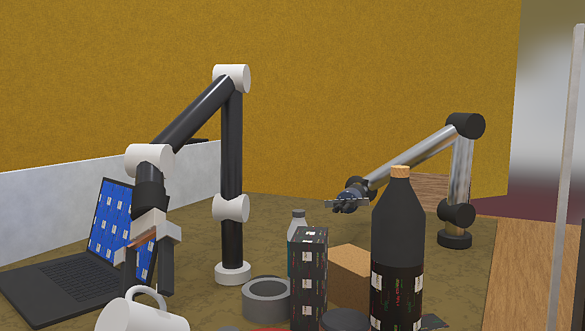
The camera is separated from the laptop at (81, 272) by 105.0 cm.
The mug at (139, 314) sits 57.3 cm from the camera.
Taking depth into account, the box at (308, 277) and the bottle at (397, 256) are 16.7 cm apart.
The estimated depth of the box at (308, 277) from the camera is 77.9 cm.
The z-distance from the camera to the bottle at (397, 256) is 70.1 cm.
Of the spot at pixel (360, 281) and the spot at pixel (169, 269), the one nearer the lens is the spot at pixel (169, 269).
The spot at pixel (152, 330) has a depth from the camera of 58.2 cm.
